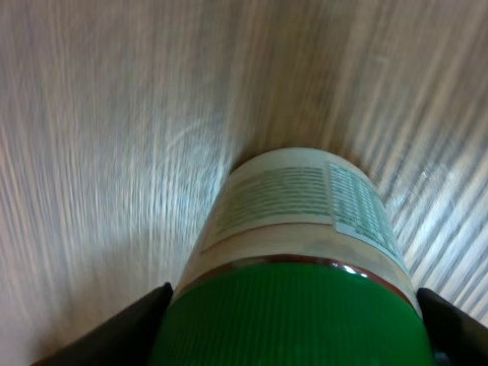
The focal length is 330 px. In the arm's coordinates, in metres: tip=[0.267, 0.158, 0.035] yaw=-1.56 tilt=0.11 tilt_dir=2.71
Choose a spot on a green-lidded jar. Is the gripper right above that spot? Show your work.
Green-lidded jar: at (297, 218)
Where the gripper would land: (299, 208)
Gap right in the picture ≈ 0.001 m
Gap up in the picture ≈ 0.029 m (as if seen from straight overhead; perspective puts the point's pixel below the landing spot)
Picture right, in the arm's axes = (cos(yaw), sin(yaw)) = (cos(-1.56), sin(-1.56)) = (0.011, -1.000)
Picture up, in the arm's axes = (-sin(yaw), cos(yaw)) = (1.000, 0.011)
Move = gap right * picture right + gap up * picture up = 0.001 * (0.011, -1.000) + 0.029 * (1.000, 0.011) = (0.029, -0.001) m
Target = tip + move = (0.267, 0.158) + (0.029, -0.001) = (0.296, 0.157) m
Distance to move = sqrt(0.029^2 + (-0.001)^2) = 0.029 m
Lined up (within 0.02 m)? 0.029 >= 0.02, so no
